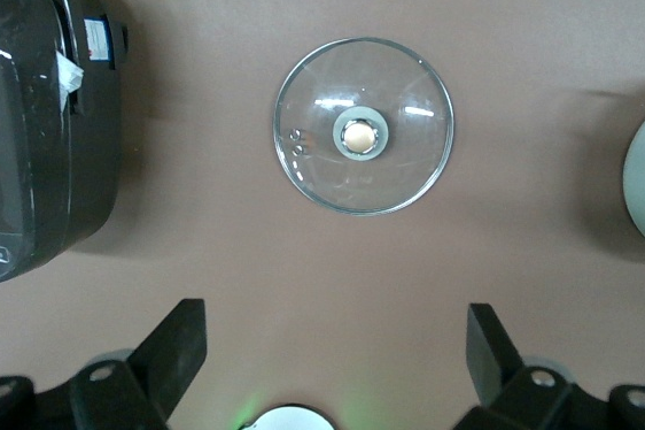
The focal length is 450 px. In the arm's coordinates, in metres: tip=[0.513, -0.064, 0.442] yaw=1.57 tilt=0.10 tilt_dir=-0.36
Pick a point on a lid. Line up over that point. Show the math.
Lid: at (365, 110)
Going straight down, the gripper lands at: (367, 152)
Offset right in the picture ≈ -0.003 m
Offset up in the picture ≈ 0.050 m
Picture right, in the arm's axes = (cos(yaw), sin(yaw)) = (cos(1.57), sin(1.57)) = (0.001, 1.000)
Picture up, in the arm's axes = (-sin(yaw), cos(yaw)) = (-1.000, 0.001)
Move = offset right × picture right + offset up × picture up = -0.003 × (0.001, 1.000) + 0.050 × (-1.000, 0.001) = (-0.050, -0.003) m
Goal = tip + move = (0.513, -0.064) + (-0.050, -0.003) = (0.463, -0.067) m
Length of the move = √((-0.050)² + (-0.003)²) = 0.050 m
Lined up before the move (within 0.02 m)? 0.050 ≥ 0.02, so no
